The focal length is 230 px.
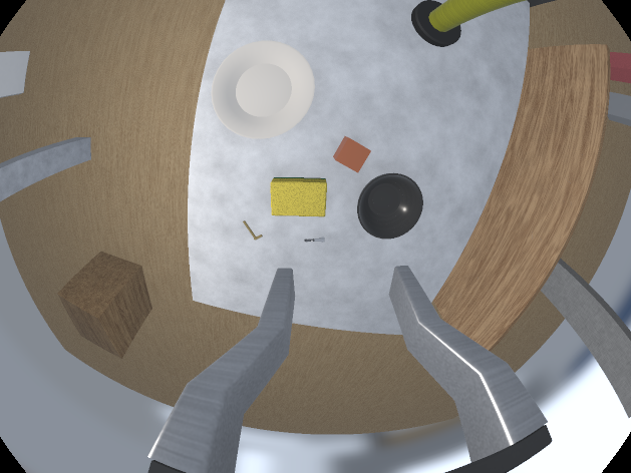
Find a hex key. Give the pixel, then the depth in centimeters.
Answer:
(251, 231), 41.3 centimeters

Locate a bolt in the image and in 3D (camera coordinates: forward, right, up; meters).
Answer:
(315, 240), at (0.420, 0.000, -0.006)

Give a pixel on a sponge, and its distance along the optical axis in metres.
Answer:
[298, 196], 0.355 metres

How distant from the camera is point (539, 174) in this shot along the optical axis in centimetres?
38.6

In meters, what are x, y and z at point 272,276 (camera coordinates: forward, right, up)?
(0.466, -0.089, -0.081)

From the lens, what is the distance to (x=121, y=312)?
1072 millimetres

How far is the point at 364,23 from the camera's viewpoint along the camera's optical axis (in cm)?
24.9

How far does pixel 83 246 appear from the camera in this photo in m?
1.227

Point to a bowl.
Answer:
(389, 205)

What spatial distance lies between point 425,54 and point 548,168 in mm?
434

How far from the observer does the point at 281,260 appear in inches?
17.64

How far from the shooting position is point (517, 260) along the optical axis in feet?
1.451

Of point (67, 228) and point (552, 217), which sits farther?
point (67, 228)

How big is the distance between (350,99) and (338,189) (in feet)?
0.498

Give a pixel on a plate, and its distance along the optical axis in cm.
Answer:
(263, 89), 29.9 cm

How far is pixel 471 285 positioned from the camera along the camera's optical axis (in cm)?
59.6

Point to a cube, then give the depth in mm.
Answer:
(351, 154), 319 mm

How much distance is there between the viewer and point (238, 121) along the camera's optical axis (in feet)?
1.027

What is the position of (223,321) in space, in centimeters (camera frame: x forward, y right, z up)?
(154.6, -68.3, -62.8)

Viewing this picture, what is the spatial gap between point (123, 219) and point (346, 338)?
1799mm

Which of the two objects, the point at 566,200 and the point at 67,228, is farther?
the point at 67,228

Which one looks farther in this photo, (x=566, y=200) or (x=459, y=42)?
(x=566, y=200)

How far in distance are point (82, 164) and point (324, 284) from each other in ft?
5.725
